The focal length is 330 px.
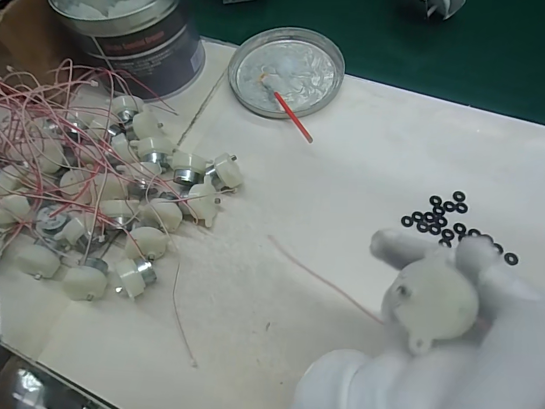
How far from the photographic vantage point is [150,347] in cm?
26.9

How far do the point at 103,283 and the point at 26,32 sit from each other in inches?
10.28

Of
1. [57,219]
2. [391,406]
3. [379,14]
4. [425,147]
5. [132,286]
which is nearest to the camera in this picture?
[391,406]

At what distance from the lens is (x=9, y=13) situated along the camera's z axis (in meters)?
0.310

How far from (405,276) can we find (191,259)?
198 mm

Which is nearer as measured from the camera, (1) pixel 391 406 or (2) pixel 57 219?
(1) pixel 391 406

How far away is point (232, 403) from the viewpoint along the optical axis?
24.7 cm

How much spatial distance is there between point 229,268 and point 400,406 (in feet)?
0.621

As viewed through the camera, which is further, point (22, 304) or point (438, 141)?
point (438, 141)

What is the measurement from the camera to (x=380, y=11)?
1.578ft

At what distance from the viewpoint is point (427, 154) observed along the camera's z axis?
12.99 inches

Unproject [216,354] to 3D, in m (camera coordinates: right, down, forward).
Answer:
(-0.044, 0.118, 0.264)

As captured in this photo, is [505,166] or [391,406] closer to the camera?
[391,406]

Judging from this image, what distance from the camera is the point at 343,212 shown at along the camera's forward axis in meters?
0.314

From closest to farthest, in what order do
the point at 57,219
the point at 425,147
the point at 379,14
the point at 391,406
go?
the point at 391,406 < the point at 57,219 < the point at 425,147 < the point at 379,14

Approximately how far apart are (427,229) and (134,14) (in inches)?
13.52

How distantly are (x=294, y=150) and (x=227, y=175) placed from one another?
7.9 centimetres

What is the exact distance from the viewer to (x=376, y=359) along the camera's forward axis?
0.158 metres

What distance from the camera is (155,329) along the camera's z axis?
0.274 m

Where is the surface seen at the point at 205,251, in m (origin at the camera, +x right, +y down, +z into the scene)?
(-0.061, 0.042, 0.304)

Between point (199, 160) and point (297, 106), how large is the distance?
12.8 cm

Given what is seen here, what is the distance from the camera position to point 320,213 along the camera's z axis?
1.032 feet

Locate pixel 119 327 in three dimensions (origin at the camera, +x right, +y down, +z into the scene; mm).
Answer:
(-127, 102, 277)
